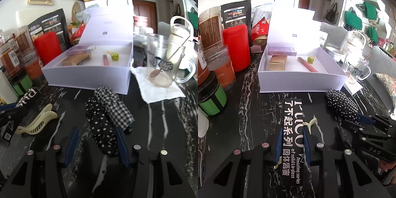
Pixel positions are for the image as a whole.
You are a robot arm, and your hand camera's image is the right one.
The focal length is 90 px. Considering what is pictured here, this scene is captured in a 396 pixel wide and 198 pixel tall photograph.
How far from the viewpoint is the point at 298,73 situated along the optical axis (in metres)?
0.189

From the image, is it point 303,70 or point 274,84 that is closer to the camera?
point 274,84

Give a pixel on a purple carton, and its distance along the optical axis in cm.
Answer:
[282,51], 25.4 cm

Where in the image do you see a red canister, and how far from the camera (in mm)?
(236, 48), 197 mm

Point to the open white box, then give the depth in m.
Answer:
(301,82), 0.210 m

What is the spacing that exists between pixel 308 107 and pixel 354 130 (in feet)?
0.361

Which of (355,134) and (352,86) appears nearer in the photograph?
(355,134)

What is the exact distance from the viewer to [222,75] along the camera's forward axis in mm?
167

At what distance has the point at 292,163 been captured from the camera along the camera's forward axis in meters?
0.084

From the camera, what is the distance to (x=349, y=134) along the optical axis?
17.2cm

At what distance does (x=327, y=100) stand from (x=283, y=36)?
307 millimetres

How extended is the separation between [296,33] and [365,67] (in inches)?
11.92

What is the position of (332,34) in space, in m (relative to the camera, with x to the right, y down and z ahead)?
(0.322, -0.582, 0.649)

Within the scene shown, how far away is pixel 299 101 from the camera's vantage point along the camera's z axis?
0.441 ft

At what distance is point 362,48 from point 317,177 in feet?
1.697

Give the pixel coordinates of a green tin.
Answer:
(210, 99)

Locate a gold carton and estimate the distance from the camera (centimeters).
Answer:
[277, 63], 23.2 centimeters

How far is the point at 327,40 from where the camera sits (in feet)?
2.292

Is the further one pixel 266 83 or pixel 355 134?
pixel 266 83

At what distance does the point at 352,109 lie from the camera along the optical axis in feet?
0.658

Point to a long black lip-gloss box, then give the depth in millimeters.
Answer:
[292,137], 101 millimeters

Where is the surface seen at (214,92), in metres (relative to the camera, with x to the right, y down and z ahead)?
(-0.157, -0.014, 0.126)

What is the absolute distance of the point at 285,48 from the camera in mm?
272
